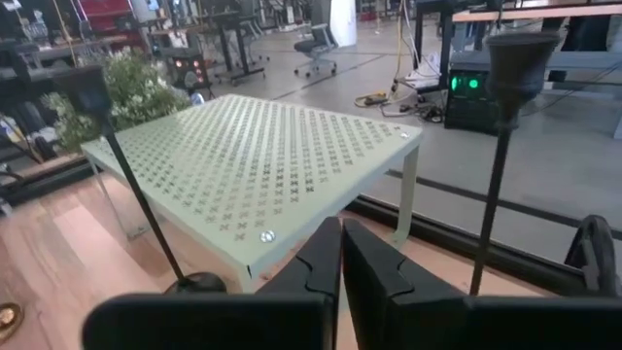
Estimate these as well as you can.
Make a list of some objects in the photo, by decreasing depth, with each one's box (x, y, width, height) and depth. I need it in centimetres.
- black desk: [210, 12, 54, 73], 433.0 cm
- black office chair: [294, 0, 44, 78], 425.6 cm
- green potted plant: [43, 50, 147, 102], 43.9 cm
- black candle holder: [53, 65, 173, 229], 19.8 cm
- black candle holder: [469, 32, 91, 264], 14.4 cm

